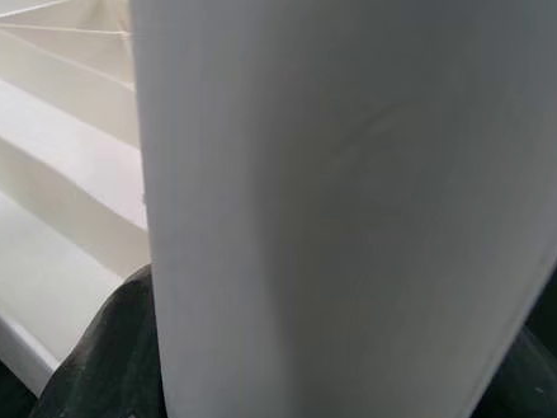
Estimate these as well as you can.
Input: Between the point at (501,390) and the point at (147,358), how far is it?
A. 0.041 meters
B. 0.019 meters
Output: A. 0.041 meters
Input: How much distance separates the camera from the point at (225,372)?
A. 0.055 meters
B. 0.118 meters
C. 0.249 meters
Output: A. 0.055 meters
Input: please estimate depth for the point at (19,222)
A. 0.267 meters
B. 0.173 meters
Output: B. 0.173 meters
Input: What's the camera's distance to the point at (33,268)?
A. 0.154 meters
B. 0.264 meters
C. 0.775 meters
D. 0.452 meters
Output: A. 0.154 meters
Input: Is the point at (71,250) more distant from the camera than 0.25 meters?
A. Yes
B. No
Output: B. No
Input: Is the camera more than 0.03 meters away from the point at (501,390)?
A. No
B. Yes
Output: B. Yes
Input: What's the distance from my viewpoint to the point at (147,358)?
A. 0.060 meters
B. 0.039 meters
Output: A. 0.060 meters
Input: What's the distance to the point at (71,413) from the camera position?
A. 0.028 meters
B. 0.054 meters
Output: B. 0.054 meters
